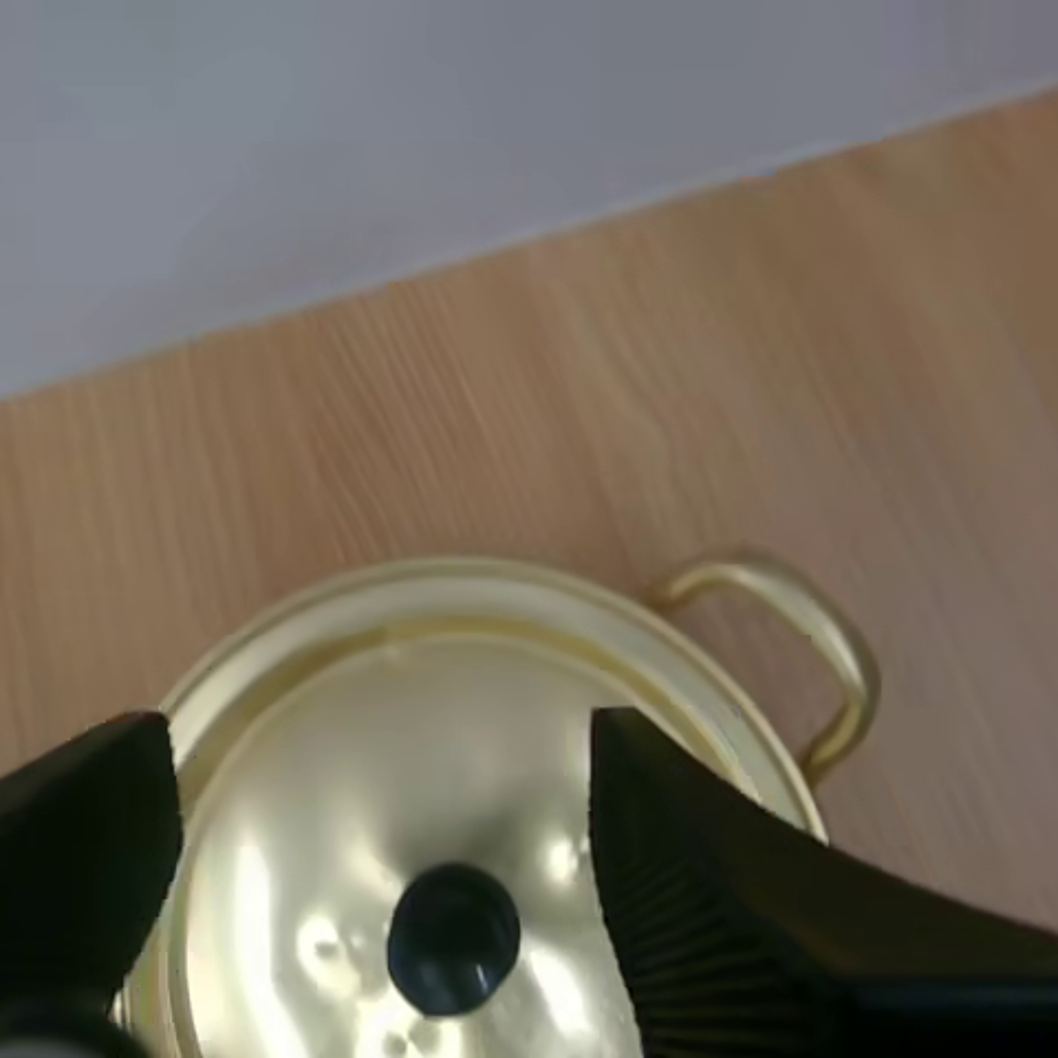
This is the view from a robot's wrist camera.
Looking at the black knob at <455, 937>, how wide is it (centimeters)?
Roughly 2.8 centimeters
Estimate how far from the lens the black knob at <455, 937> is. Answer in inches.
Roughly 6.3 inches
